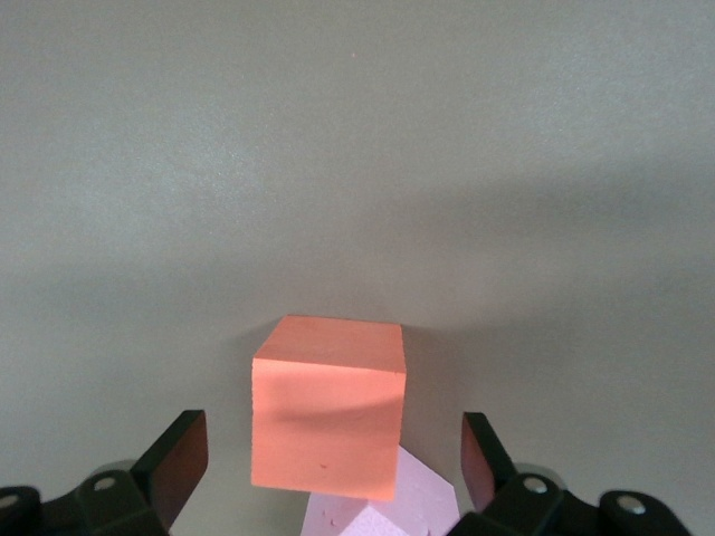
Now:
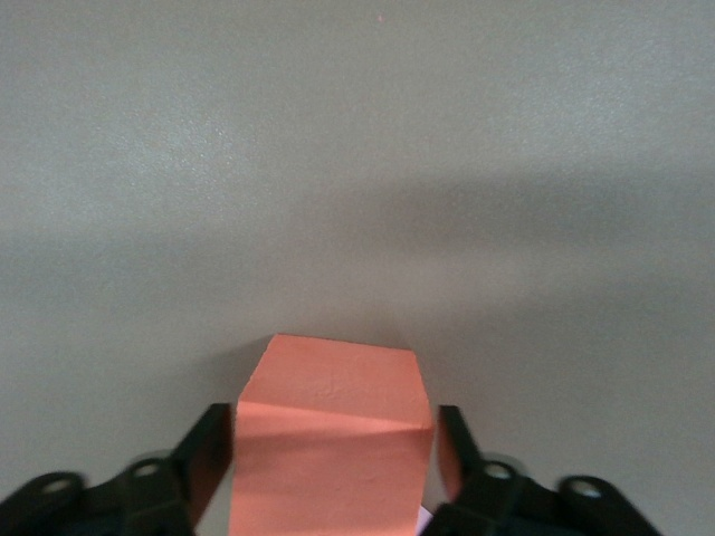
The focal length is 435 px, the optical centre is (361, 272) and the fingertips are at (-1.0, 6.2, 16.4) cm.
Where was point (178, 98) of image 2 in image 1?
[198, 130]
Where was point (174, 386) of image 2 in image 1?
[206, 363]
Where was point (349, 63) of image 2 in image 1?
[332, 91]
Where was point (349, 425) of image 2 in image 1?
[338, 377]
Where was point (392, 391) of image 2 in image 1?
[375, 352]
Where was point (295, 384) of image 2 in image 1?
[298, 349]
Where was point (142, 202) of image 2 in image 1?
[174, 214]
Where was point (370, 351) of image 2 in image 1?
[362, 325]
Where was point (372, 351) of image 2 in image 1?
[364, 325]
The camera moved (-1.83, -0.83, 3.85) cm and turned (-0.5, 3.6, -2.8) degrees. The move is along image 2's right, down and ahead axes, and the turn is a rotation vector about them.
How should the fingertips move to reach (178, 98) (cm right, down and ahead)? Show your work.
Same point in image 1: (198, 130)
Lens distortion: small
With the camera's turn undone = (198, 130) rotated by (0.5, -3.6, 2.8) degrees = (173, 113)
Disparity in y = 113 - 98 = 15 px
Pixels from centre = 113 - 272 = -159 px
Depth = (focal length · move down - pixels from centre · move ahead) / disparity = (435 · (-0.83) - (-159) · 3.85) / 15 = (-361.05 - (-612.15)) / 15 = 251.1 / 15 = 16.7 cm
Right of the camera = (x - centre x) · depth / focal length = (178 - 361) · 16.7 / 435 = -7.0 cm
Down from the camera = (y - centre y) · depth / focal length = (98 - 272) · 16.7 / 435 = -6.7 cm
From the fingertips = (right, down, depth) - fingertips = (-7.0, -6.7, 16.7) - (-1.0, 6.2, 16.4) = (-6.0, -12.9, 0.3) cm
Between the fingers? no
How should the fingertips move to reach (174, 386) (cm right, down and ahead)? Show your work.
Same point in image 1: (206, 363)
Lens distortion: small
With the camera's turn undone = (206, 363) rotated by (0.5, -3.6, 2.8) degrees = (170, 353)
Disparity in y = 353 - 386 = -33 px
Pixels from centre = 353 - 272 = 81 px
Depth = (focal length · move down - pixels from centre · move ahead) / disparity = (435 · (-0.83) - 81 · 3.85) / (-33) = (-361.05 - 311.85) / (-33) = -672.9 / (-33) = 20.4 cm
Right of the camera = (x - centre x) · depth / focal length = (174 - 361) · 20.4 / 435 = -8.8 cm
Down from the camera = (y - centre y) · depth / focal length = (386 - 272) · 20.4 / 435 = 5.3 cm
From the fingertips = (right, down, depth) - fingertips = (-8.8, 5.3, 20.4) - (-1.0, 6.2, 16.4) = (-7.8, -0.9, 4.0) cm
Between the fingers? no
